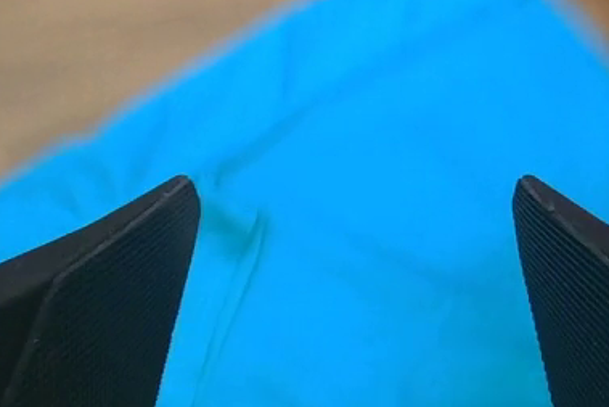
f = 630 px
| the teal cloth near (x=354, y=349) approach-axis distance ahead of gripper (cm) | 6.0 |
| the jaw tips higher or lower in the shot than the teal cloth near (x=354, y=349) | higher |
